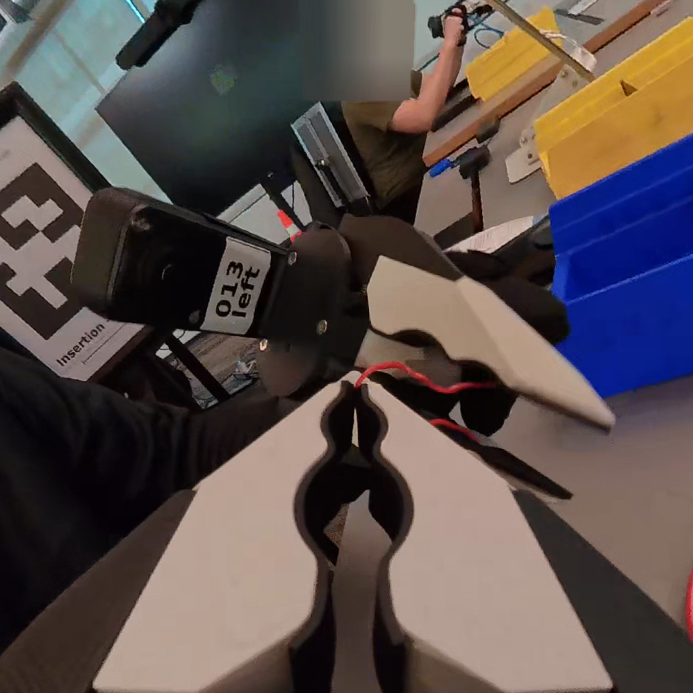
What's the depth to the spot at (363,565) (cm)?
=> around 46.3 centimeters
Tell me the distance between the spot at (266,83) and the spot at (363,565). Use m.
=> around 3.727 meters
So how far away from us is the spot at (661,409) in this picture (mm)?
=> around 404 millimeters
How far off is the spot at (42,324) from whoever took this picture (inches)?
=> around 28.1 inches
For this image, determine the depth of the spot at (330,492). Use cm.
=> around 10.1 centimeters
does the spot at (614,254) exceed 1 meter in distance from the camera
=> no
